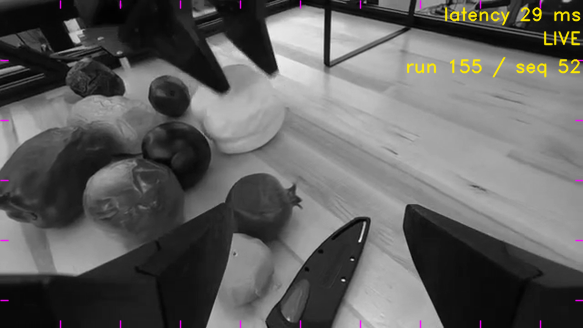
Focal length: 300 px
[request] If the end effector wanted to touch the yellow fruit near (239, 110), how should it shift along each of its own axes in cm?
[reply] To touch the yellow fruit near (239, 110), the robot must shift its gripper 5.6 cm left, 1.2 cm up and 15.9 cm forward.
